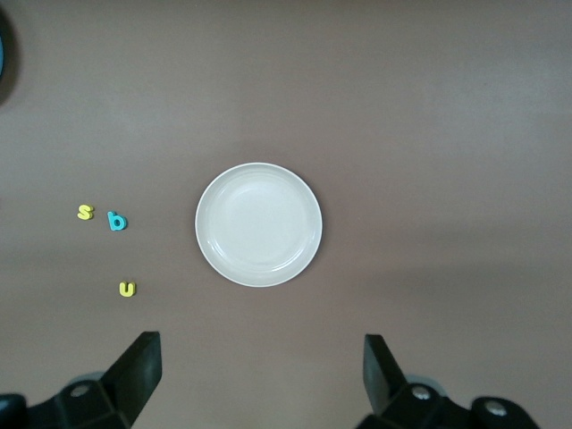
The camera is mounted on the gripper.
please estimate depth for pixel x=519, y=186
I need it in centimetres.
54.2
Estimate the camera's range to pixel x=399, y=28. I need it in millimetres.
512
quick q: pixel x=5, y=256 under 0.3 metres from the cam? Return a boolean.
false
